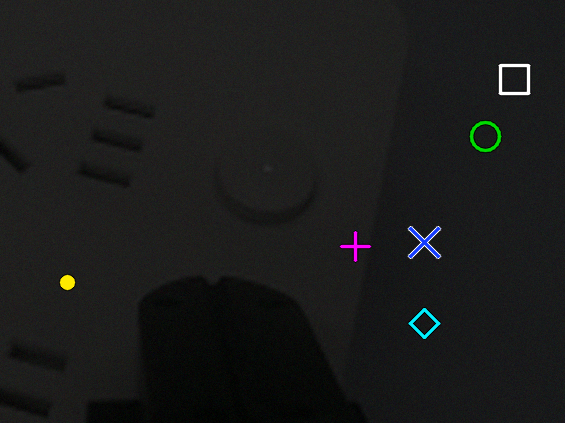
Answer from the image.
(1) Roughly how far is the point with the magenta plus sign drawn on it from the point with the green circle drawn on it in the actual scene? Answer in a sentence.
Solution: The segment joining the point with the magenta plus sign drawn on it and the point with the green circle drawn on it has a length of 6.6 cm.
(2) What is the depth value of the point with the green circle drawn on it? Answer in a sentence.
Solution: From the lens, the point with the green circle drawn on it is about 18.4 cm away.
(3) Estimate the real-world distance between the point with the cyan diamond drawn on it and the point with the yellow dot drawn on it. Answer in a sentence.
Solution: The 3D distance between the point with the cyan diamond drawn on it and the point with the yellow dot drawn on it comes to 7.0 cm.
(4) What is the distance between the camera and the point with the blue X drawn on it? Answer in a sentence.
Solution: In camera coordinates, the point with the blue X drawn on it has a depth of 16.8 cm.
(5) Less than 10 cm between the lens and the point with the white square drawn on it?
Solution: no
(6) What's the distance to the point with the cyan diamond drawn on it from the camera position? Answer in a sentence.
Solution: Along the camera's viewing axis, the point with the cyan diamond drawn on it is 15.9 cm out.
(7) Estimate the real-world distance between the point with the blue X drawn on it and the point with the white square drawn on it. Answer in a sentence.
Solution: The point with the blue X drawn on it and the point with the white square drawn on it sit about 4.5 cm from each other.
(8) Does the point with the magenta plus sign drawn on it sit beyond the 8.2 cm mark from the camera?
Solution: yes
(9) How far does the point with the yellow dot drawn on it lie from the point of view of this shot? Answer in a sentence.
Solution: Looking through the camera, the point with the yellow dot drawn on it is about 11.4 cm away.
